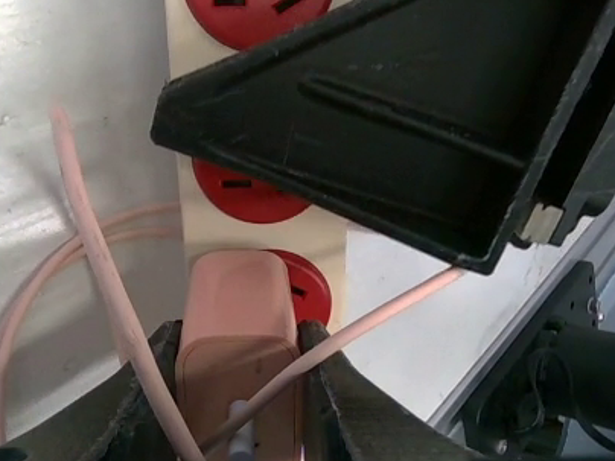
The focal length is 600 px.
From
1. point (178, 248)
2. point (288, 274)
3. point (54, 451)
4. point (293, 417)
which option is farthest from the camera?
point (178, 248)

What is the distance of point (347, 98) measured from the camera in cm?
12.8

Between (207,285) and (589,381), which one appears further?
(589,381)

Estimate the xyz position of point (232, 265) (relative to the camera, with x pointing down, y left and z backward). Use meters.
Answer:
(0.009, 0.019, -0.147)

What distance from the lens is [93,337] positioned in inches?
6.96

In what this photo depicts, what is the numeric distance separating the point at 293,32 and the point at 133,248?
9.2 cm

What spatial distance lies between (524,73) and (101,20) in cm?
11.8

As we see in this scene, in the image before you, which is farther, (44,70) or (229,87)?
(44,70)

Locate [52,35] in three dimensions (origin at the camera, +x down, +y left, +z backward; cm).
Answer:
(-5.4, 7.0, -16.0)

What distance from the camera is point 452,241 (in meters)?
0.130

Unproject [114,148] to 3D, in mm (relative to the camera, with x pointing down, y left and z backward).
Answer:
(-25, 58, -177)

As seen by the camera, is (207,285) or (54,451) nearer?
(54,451)

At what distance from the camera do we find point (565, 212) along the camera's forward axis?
0.132 meters

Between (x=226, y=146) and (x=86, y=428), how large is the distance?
71 millimetres

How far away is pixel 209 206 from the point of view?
0.153m

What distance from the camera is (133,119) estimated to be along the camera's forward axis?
0.181 meters

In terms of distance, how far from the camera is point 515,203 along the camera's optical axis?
0.407 ft

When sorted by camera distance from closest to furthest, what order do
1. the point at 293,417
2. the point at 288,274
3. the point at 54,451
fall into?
the point at 54,451, the point at 293,417, the point at 288,274

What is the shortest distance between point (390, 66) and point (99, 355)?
0.121 m

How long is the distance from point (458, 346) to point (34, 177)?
10.42 inches

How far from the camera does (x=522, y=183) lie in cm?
12.2

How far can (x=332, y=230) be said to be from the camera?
0.161 m

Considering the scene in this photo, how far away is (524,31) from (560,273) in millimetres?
369
